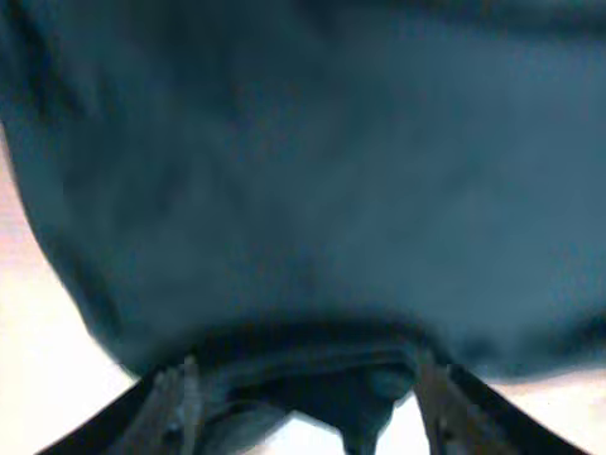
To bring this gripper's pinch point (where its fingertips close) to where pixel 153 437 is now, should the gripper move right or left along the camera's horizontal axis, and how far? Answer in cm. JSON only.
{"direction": "left", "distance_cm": 2.6}

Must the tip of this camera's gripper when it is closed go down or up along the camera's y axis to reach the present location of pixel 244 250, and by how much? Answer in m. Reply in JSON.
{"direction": "up", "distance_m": 0.023}

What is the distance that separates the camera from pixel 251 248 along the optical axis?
7.58 inches

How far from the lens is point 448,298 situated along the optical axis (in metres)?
0.216

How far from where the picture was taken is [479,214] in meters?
0.198

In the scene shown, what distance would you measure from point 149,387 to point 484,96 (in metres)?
0.170

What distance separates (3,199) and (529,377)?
11.54 inches

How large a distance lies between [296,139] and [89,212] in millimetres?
94

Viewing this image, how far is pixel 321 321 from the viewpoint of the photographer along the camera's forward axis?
0.700 ft

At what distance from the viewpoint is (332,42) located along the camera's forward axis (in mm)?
160

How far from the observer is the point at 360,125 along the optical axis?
0.573 feet

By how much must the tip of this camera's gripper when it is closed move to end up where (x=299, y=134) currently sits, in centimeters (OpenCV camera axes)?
(-0.2, -7.3, 7.8)

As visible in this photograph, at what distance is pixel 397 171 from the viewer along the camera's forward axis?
0.185 m

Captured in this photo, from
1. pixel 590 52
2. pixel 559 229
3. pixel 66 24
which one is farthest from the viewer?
pixel 559 229

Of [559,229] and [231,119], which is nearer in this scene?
[231,119]

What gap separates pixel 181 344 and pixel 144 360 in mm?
21

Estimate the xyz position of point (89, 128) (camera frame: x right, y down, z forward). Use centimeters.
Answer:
(-8.5, -3.9, 16.3)

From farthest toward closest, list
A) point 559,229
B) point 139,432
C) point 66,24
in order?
1. point 559,229
2. point 66,24
3. point 139,432

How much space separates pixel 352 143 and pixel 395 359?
11.8 centimetres

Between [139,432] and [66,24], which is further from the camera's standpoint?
[66,24]

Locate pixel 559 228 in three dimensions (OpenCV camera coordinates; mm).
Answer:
(131, 0, 206)

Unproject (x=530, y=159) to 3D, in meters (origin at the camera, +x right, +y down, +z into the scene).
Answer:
(0.107, -0.032, 0.190)

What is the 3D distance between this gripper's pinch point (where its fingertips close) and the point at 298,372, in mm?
121

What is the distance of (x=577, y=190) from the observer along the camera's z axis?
19.9cm

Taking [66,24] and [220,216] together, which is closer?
[66,24]

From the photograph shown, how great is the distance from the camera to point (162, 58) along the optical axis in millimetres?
156

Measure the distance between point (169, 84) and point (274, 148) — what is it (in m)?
0.048
